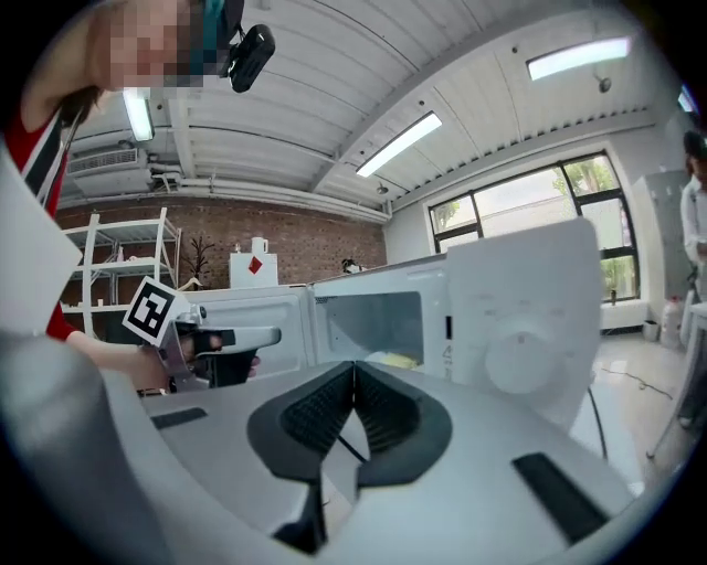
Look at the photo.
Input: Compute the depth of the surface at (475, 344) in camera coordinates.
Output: 89 mm
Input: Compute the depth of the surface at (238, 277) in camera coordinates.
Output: 1524 mm
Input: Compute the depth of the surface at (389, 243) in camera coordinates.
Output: 3620 mm
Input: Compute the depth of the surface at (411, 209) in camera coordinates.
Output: 3140 mm
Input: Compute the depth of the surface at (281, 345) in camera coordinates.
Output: 323 mm
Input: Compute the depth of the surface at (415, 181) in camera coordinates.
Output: 2652 mm
